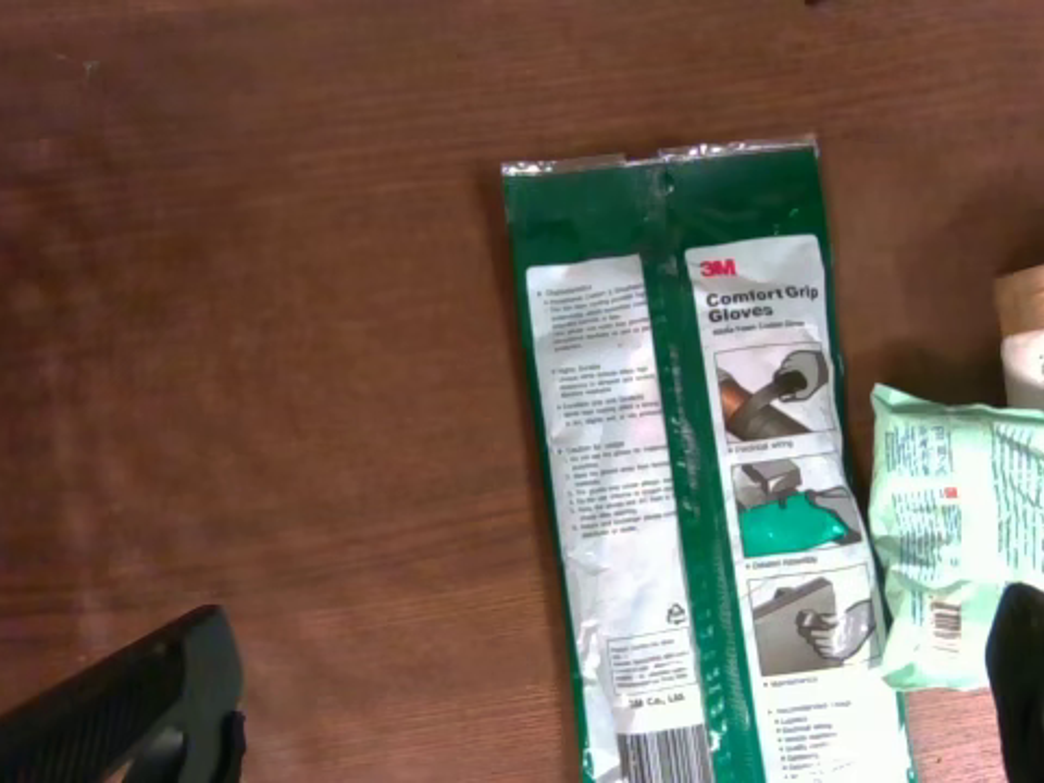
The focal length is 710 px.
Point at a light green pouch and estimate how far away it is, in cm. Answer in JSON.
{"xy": [971, 468], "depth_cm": 27.9}
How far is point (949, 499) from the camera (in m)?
0.283
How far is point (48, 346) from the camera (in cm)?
31.2
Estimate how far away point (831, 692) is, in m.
0.286
